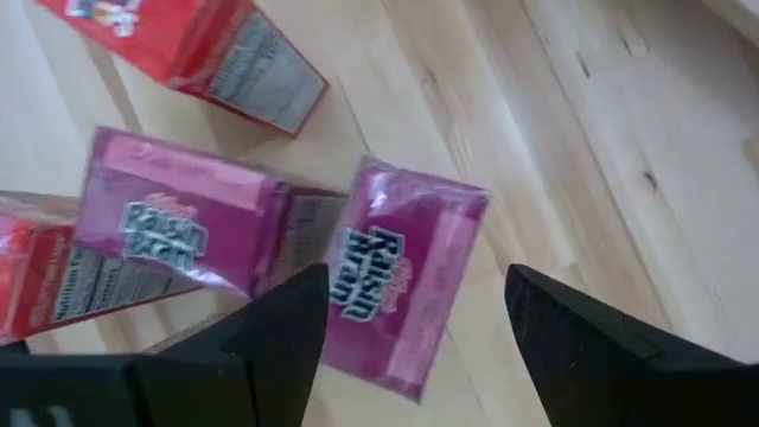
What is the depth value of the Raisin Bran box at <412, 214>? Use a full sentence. Seen from the camera, the Raisin Bran box at <412, 214> lies at a depth of 116mm.
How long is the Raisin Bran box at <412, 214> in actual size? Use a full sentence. Taking its longest dimension, the Raisin Bran box at <412, 214> measures about 66mm.
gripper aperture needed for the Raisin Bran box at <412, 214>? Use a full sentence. The Raisin Bran box at <412, 214> measures 40mm across.
